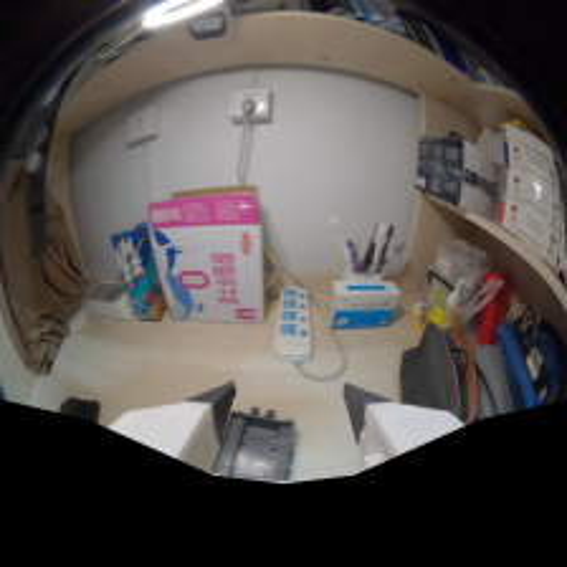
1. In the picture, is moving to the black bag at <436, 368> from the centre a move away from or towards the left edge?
Away from.
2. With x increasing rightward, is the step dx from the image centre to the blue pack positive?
No.
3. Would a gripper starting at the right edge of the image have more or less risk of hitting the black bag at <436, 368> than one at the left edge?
More.
